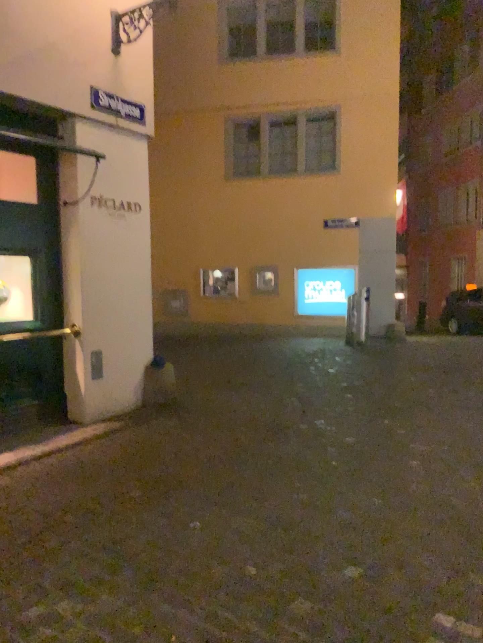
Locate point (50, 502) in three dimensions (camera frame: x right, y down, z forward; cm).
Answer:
(-125, 124, 355)

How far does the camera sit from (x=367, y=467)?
401 cm

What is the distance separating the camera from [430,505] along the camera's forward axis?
3.33 metres

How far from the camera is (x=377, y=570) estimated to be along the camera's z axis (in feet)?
8.63

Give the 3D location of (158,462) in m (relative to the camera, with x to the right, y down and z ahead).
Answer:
(-0.65, 1.17, 4.26)

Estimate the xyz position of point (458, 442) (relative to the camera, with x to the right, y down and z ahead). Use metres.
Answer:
(1.82, 1.07, 4.49)

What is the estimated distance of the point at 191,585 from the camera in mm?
2551

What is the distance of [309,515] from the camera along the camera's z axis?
326 cm

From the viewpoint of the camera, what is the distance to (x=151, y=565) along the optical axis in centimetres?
275

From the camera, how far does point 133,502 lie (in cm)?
352

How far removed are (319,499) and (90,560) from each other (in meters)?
1.45

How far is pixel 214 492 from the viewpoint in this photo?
3.65 meters

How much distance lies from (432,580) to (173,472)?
2066 millimetres

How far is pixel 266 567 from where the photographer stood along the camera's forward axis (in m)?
2.68
